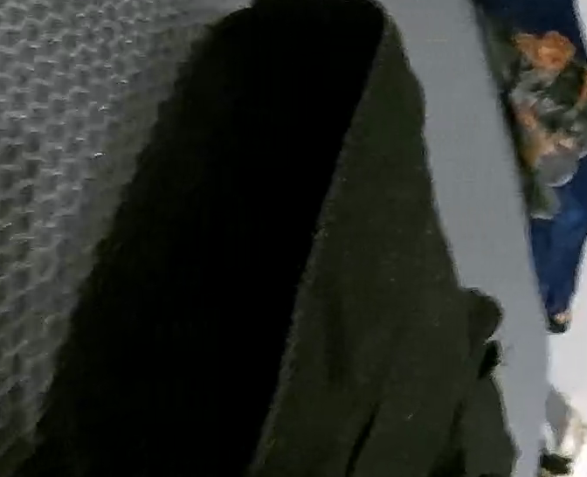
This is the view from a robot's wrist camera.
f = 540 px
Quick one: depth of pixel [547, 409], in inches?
around 47.4 inches
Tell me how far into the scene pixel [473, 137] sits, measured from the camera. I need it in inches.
around 18.0 inches
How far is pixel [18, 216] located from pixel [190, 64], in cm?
around 7.1 centimetres
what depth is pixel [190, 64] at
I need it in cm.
around 14.8 centimetres
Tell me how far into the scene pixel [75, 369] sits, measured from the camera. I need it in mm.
around 108 millimetres
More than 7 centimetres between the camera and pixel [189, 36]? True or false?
true
